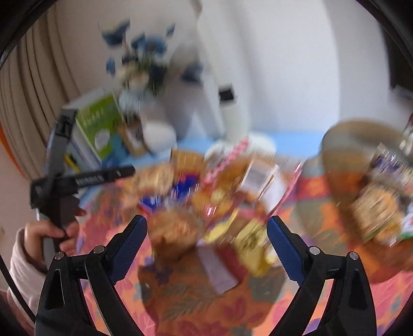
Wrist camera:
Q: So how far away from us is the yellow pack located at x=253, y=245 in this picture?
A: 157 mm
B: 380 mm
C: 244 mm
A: A
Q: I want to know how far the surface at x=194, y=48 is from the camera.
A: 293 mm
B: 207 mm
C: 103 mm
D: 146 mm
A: A
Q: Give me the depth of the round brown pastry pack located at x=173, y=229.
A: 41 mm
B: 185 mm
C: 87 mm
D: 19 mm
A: B
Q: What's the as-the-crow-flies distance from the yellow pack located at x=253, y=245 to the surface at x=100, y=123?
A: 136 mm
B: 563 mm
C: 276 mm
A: B
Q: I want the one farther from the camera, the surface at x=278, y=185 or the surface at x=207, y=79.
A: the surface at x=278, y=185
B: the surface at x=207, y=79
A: B
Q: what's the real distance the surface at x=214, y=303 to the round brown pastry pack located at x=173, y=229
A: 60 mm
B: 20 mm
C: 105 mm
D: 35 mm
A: C
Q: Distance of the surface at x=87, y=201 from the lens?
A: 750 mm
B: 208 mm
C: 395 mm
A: C
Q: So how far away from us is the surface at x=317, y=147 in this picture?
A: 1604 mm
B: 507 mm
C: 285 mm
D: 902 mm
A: C
